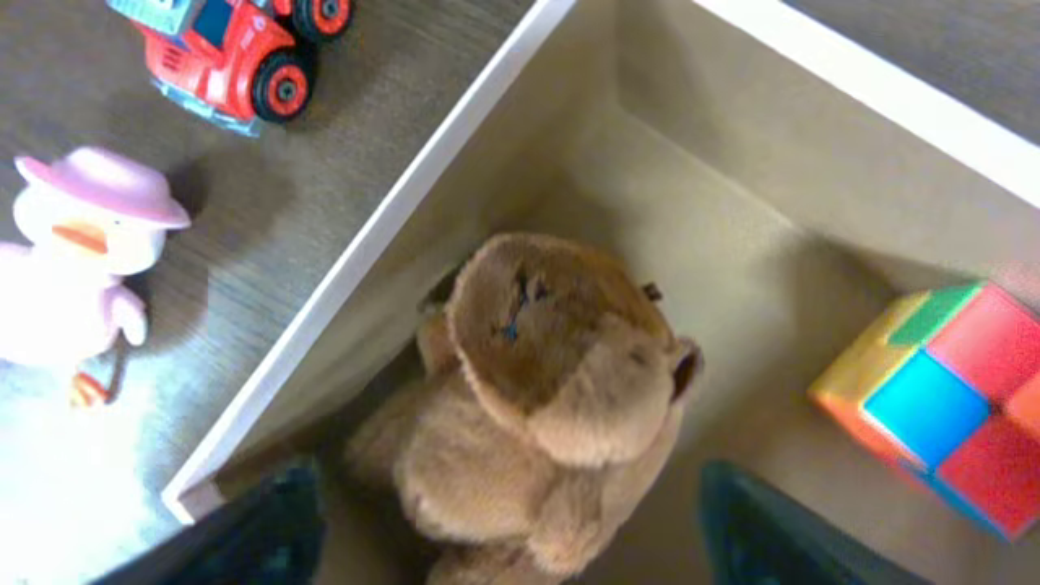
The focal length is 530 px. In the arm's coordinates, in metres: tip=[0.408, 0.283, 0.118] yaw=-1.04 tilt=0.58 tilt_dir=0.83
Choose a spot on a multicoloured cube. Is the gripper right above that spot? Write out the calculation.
Multicoloured cube: pixel (930, 389)
Where the gripper would land: (544, 448)
Error right in the image ~ 0.104 m
Error up in the image ~ 0.014 m
Image right, in the arm's axes = (cos(yaw), sin(yaw)) = (cos(-1.04), sin(-1.04)) = (0.506, -0.862)
Image up, in the arm's axes = (-sin(yaw), cos(yaw)) = (0.862, 0.506)
Move = error right * image right + error up * image up = 0.104 * (0.506, -0.862) + 0.014 * (0.862, 0.506) = (0.065, -0.083) m
Target = tip + move = (0.408, 0.283) + (0.065, -0.083) = (0.473, 0.200) m
Distance to move = sqrt(0.065**2 + (-0.083)**2) = 0.105 m
Lined up (within 0.02 m)? 0.105 >= 0.02, so no
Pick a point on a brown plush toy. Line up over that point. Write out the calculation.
Brown plush toy: pixel (517, 447)
Where the gripper would land: (544, 448)
Error right in the image ~ -0.009 m
Error up in the image ~ -0.002 m
Image right, in the arm's axes = (cos(yaw), sin(yaw)) = (cos(-1.04), sin(-1.04)) = (0.506, -0.862)
Image up, in the arm's axes = (-sin(yaw), cos(yaw)) = (0.862, 0.506)
Move = error right * image right + error up * image up = -0.009 * (0.506, -0.862) + (-0.002) * (0.862, 0.506) = (-0.006, 0.007) m
Target = tip + move = (0.408, 0.283) + (-0.006, 0.007) = (0.402, 0.290) m
Distance to move = sqrt((-0.006)**2 + 0.007**2) = 0.009 m
Already lined up (within 0.02 m)? 0.009 < 0.02, so yes
